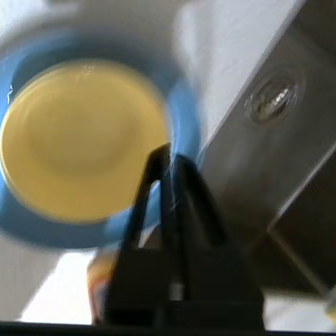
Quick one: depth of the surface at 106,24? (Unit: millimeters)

216 millimeters.

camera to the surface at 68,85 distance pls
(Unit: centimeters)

22 centimeters.

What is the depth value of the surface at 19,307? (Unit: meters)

0.33 meters.

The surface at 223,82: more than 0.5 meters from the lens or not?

No.

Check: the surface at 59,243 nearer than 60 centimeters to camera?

Yes.

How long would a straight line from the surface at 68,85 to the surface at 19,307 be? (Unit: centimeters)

26 centimeters.

